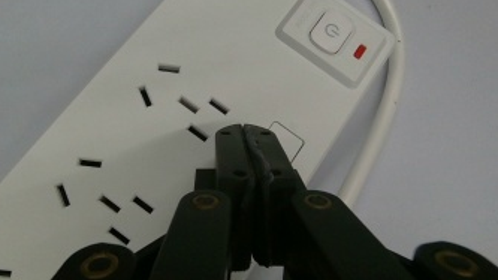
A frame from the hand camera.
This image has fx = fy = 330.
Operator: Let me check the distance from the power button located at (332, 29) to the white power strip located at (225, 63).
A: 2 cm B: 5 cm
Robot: B
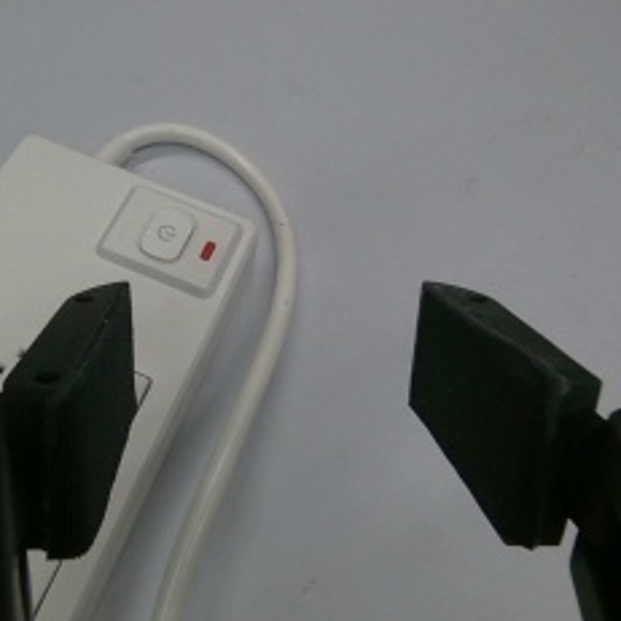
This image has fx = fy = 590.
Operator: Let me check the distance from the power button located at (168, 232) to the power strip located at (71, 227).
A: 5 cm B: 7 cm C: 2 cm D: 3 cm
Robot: D
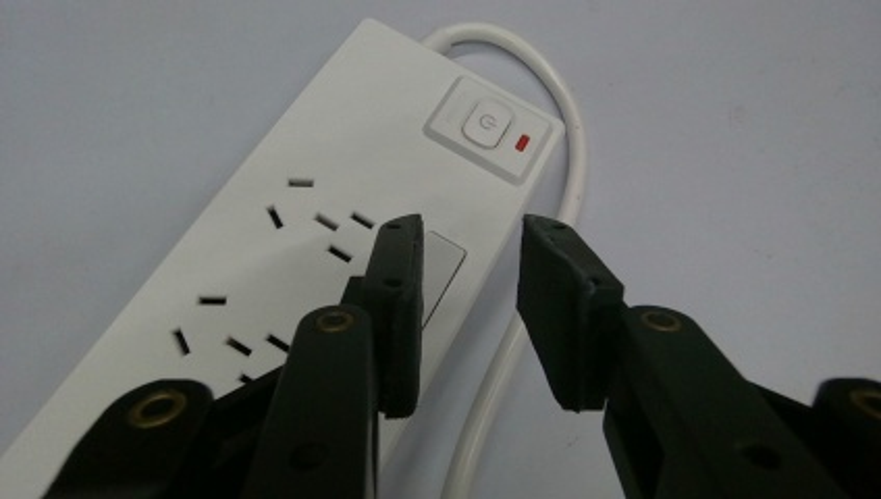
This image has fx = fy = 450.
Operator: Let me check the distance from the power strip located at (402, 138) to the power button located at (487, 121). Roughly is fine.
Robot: 3 cm
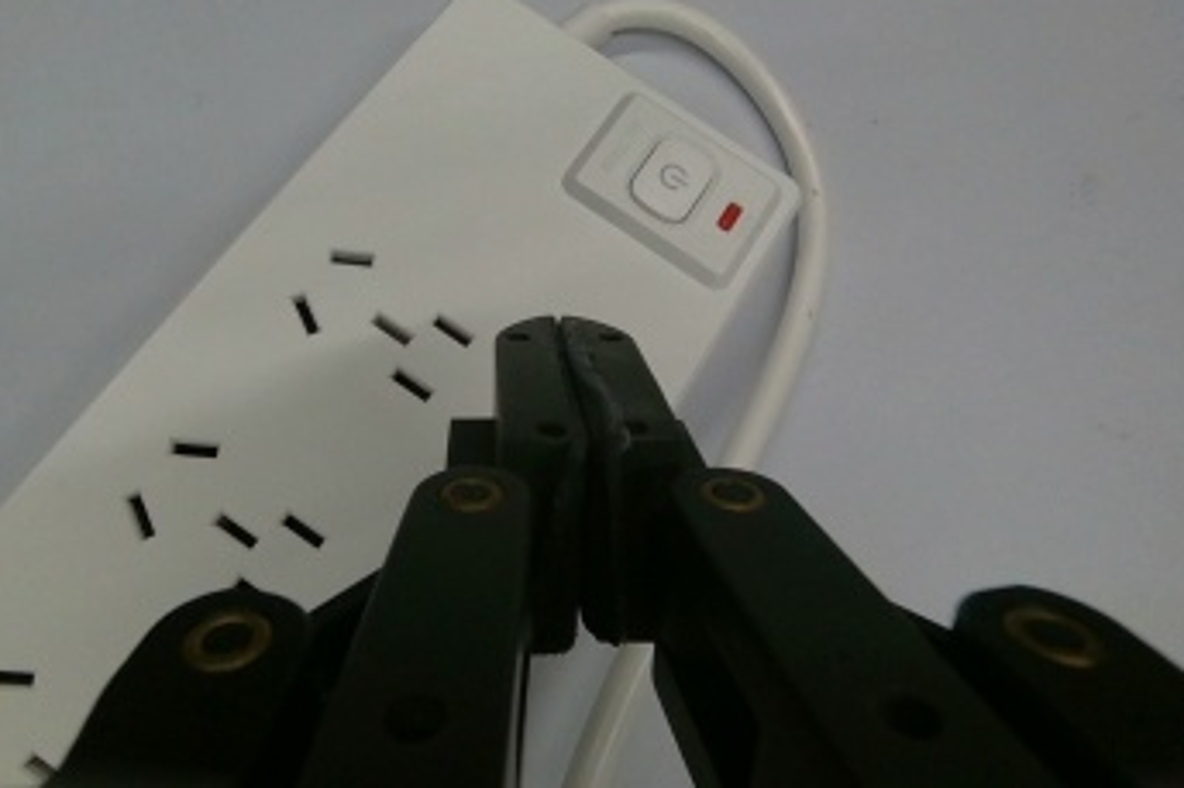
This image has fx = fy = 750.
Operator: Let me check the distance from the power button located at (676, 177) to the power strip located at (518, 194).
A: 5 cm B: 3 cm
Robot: B
